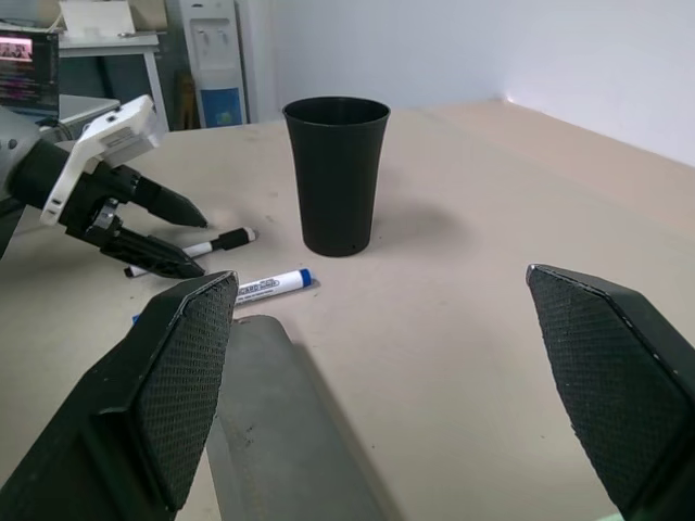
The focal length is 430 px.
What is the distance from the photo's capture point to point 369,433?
228mm

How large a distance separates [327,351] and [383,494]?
98 millimetres

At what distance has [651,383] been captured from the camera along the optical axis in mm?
62

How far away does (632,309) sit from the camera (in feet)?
0.231

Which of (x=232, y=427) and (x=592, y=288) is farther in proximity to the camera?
(x=232, y=427)

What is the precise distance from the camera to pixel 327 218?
13.80 inches

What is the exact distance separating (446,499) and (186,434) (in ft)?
0.551

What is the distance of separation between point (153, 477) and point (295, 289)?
0.857ft

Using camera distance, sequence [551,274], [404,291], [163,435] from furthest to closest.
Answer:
[404,291]
[551,274]
[163,435]

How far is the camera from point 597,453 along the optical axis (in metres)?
0.074

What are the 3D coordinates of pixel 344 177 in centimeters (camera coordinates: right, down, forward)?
(0.3, -6.4, 33.1)

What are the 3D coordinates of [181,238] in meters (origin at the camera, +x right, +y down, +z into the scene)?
(-0.147, -0.020, 0.395)

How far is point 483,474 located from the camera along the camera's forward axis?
206mm

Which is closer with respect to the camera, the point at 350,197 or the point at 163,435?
the point at 163,435

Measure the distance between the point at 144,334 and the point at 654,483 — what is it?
80mm

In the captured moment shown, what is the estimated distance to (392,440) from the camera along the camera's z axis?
0.224 meters

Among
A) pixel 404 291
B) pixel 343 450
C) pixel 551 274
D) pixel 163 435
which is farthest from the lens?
pixel 404 291

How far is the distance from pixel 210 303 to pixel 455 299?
260 millimetres

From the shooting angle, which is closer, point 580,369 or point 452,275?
point 580,369

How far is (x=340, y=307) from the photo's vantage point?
314 millimetres

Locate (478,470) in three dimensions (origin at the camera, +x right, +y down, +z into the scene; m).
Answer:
(0.067, 0.103, 0.208)

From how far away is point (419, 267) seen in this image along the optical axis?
35.5cm

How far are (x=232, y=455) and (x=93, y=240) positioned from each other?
7.75 inches
